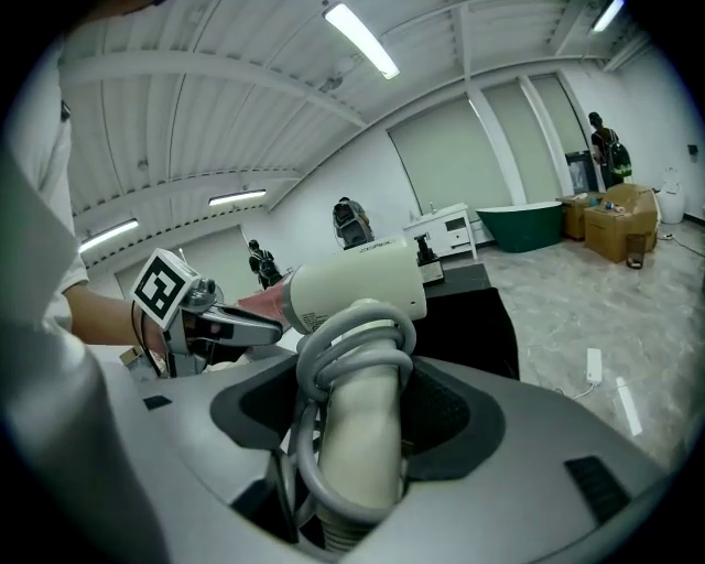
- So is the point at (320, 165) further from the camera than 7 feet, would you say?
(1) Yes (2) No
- 1
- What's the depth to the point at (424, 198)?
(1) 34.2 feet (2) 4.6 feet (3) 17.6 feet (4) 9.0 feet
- 4
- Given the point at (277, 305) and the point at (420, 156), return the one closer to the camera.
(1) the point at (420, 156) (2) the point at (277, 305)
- 2
